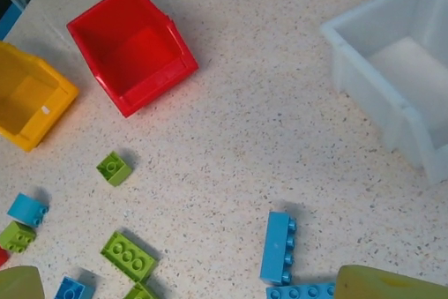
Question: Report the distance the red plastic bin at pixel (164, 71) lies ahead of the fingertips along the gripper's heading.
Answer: 0.385 m

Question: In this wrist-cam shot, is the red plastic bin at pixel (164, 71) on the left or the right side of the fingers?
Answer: left

